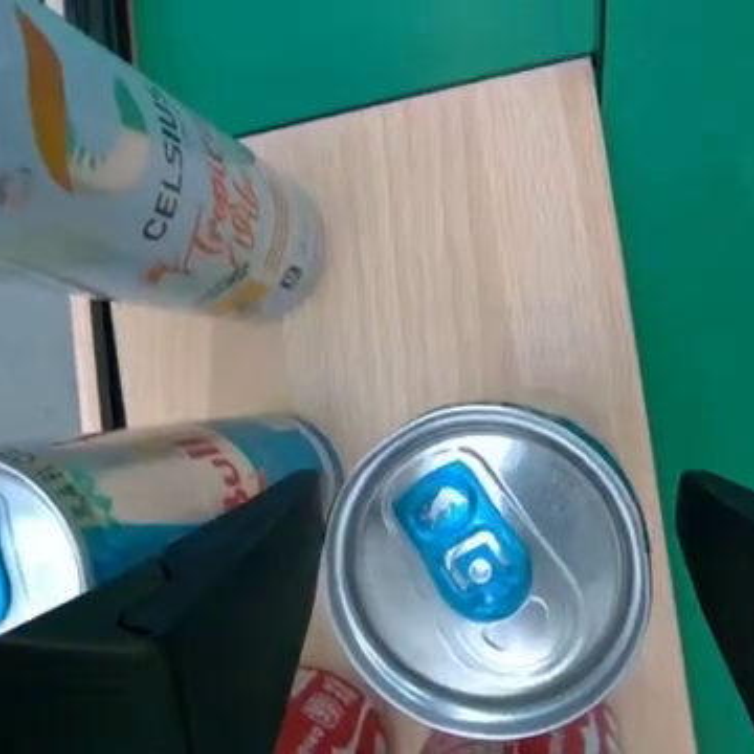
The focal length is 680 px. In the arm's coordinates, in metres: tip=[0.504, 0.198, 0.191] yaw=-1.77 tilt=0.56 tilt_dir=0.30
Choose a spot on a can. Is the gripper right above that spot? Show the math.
Can: at (7, 524)
Where the gripper would land: (503, 502)
Gap right in the picture ~ -0.089 m
Gap up in the picture ~ -0.005 m
Picture right, in the arm's axes = (cos(yaw), sin(yaw)) = (cos(-1.77), sin(-1.77)) = (-0.198, -0.980)
Picture up, in the arm's axes = (-sin(yaw), cos(yaw)) = (0.980, -0.198)
Move = gap right * picture right + gap up * picture up = -0.089 * (-0.198, -0.980) + (-0.005) * (0.980, -0.198) = (0.013, 0.088) m
Goal = tip + move = (0.504, 0.198) + (0.013, 0.088) = (0.517, 0.286) m
Length of the move = sqrt(0.013**2 + 0.088**2) = 0.089 m
Lined up (within 0.02 m)? 0.089 >= 0.02, so no
